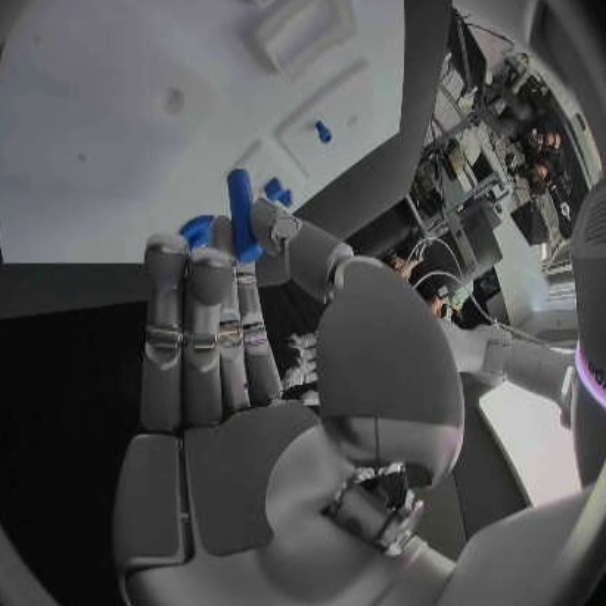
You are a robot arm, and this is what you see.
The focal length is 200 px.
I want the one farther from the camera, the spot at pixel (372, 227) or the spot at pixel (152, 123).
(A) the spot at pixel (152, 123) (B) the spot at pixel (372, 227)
B
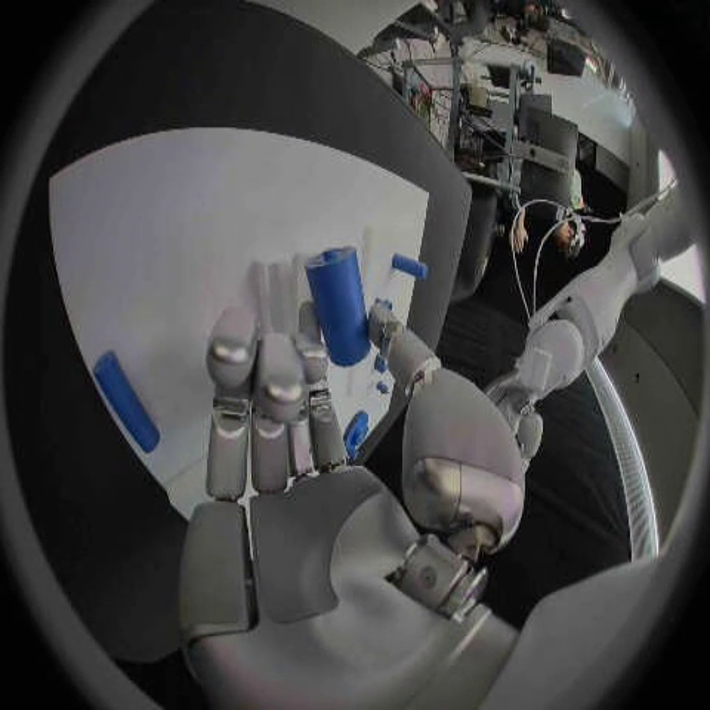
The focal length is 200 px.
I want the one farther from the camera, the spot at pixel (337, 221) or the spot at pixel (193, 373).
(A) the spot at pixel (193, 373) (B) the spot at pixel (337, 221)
B
